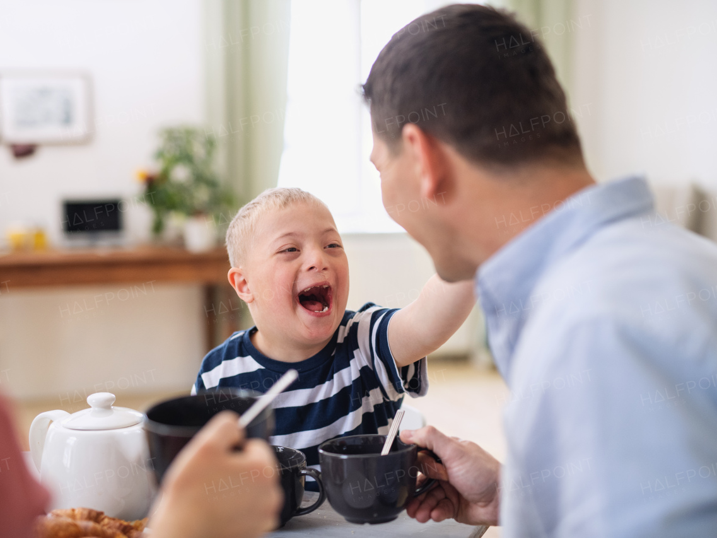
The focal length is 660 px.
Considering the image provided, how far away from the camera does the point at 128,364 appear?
4.11m

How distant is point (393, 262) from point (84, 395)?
2154mm

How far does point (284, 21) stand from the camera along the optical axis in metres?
4.12

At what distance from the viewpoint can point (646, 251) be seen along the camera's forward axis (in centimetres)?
59

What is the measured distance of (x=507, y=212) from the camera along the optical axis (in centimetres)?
76

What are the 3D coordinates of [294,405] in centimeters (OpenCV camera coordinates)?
(-12, 25, 119)

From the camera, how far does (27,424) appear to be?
3412 millimetres

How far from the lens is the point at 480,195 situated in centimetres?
77

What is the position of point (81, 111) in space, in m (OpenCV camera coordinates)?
(-1.66, -0.94, 3.93)

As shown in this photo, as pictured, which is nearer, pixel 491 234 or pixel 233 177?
pixel 491 234

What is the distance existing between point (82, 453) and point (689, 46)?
11.9 feet

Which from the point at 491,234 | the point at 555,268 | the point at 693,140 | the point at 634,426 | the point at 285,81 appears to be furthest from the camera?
the point at 285,81

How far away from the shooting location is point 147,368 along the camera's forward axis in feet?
13.7

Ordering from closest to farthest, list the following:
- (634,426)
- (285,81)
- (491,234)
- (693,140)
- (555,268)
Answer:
(634,426), (555,268), (491,234), (693,140), (285,81)

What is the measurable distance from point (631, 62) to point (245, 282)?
3546 millimetres

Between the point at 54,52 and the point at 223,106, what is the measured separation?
102cm

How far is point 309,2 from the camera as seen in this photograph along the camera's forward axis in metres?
4.31

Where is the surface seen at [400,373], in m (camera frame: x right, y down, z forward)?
(0.08, 0.19, 1.21)

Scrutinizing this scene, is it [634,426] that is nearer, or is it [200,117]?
[634,426]

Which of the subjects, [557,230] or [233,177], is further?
[233,177]

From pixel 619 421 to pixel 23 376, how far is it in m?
4.16

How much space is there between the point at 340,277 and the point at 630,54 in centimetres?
353

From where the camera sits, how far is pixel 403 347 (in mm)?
1176
